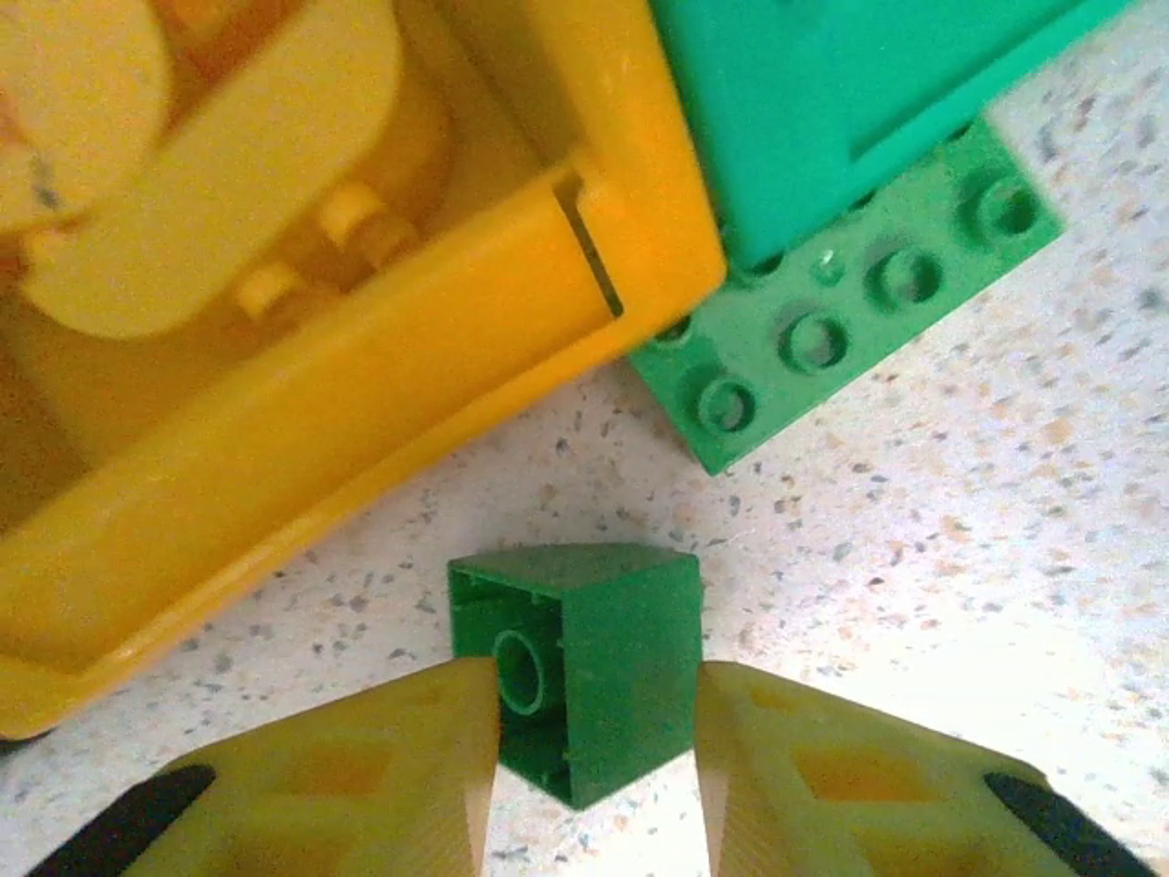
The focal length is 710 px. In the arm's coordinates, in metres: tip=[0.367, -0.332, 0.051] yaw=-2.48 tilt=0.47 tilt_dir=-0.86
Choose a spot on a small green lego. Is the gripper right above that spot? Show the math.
Small green lego: at (585, 667)
Where the gripper would land: (595, 685)
Error right in the picture ≈ -0.002 m
Error up in the picture ≈ 0.003 m
Picture right, in the arm's axes = (cos(yaw), sin(yaw)) = (cos(-2.48), sin(-2.48)) = (-0.789, -0.614)
Picture up, in the arm's axes = (-sin(yaw), cos(yaw)) = (0.614, -0.789)
Move = error right * picture right + error up * picture up = -0.002 * (-0.789, -0.614) + 0.003 * (0.614, -0.789) = (0.003, -0.001) m
Goal = tip + move = (0.367, -0.332) + (0.003, -0.001) = (0.370, -0.333) m
Distance to move = sqrt(0.003^2 + (-0.001)^2) = 0.003 m
Lined up (within 0.02 m)? 0.003 < 0.02, so yes
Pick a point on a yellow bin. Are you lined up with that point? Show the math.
Yellow bin: at (366, 402)
Where the gripper would land: (595, 685)
Error right in the picture ≈ -0.028 m
Error up in the picture ≈ 0.039 m
Picture right, in the arm's axes = (cos(yaw), sin(yaw)) = (cos(-2.48), sin(-2.48)) = (-0.789, -0.614)
Picture up, in the arm's axes = (-sin(yaw), cos(yaw)) = (0.614, -0.789)
Move = error right * picture right + error up * picture up = -0.028 * (-0.789, -0.614) + 0.039 * (0.614, -0.789) = (0.046, -0.014) m
Goal = tip + move = (0.367, -0.332) + (0.046, -0.014) = (0.413, -0.346) m
Distance to move = sqrt(0.046^2 + (-0.014)^2) = 0.048 m
Lined up (within 0.02 m)? 0.048 >= 0.02, so no
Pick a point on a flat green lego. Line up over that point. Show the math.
Flat green lego: at (859, 302)
Where the gripper would land: (595, 685)
Error right in the picture ≈ 0.038 m
Error up in the picture ≈ 0.054 m
Picture right, in the arm's axes = (cos(yaw), sin(yaw)) = (cos(-2.48), sin(-2.48)) = (-0.789, -0.614)
Picture up, in the arm's axes = (-sin(yaw), cos(yaw)) = (0.614, -0.789)
Move = error right * picture right + error up * picture up = 0.038 * (-0.789, -0.614) + 0.054 * (0.614, -0.789) = (0.003, -0.066) m
Goal = tip + move = (0.367, -0.332) + (0.003, -0.066) = (0.370, -0.398) m
Distance to move = sqrt(0.003^2 + (-0.066)^2) = 0.066 m
Already lined up (within 0.02 m)? 0.066 >= 0.02, so no
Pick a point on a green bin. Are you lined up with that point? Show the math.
Green bin: at (859, 92)
Where the gripper would land: (595, 685)
Error right in the picture ≈ 0.030 m
Error up in the picture ≈ 0.073 m
Picture right, in the arm's axes = (cos(yaw), sin(yaw)) = (cos(-2.48), sin(-2.48)) = (-0.789, -0.614)
Picture up, in the arm's axes = (-sin(yaw), cos(yaw)) = (0.614, -0.789)
Move = error right * picture right + error up * picture up = 0.030 * (-0.789, -0.614) + 0.073 * (0.614, -0.789) = (0.021, -0.076) m
Goal = tip + move = (0.367, -0.332) + (0.021, -0.076) = (0.388, -0.408) m
Distance to move = sqrt(0.021^2 + (-0.076)^2) = 0.079 m
Lined up (within 0.02 m)? 0.079 >= 0.02, so no
